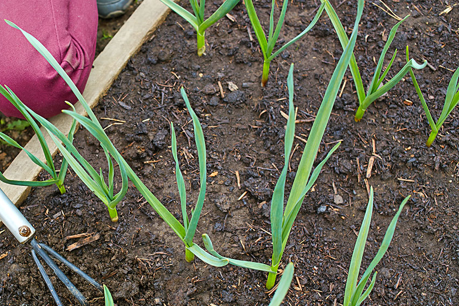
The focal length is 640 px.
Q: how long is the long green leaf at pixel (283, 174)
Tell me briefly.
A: close to 6.8 inches
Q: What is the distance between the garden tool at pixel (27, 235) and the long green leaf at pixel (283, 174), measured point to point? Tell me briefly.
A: roughly 10.5 inches
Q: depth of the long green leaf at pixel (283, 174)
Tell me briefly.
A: Maybe 20.9 inches.
